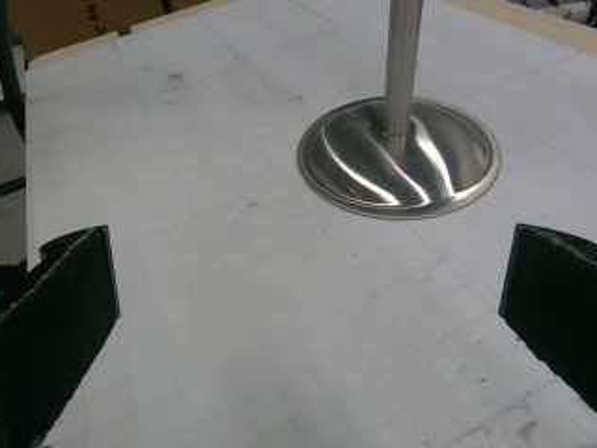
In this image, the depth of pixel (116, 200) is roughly 31.0 cm.
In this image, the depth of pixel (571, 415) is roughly 18.4 cm.
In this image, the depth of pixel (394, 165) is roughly 29.6 cm.
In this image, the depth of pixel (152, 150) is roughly 35.3 cm.
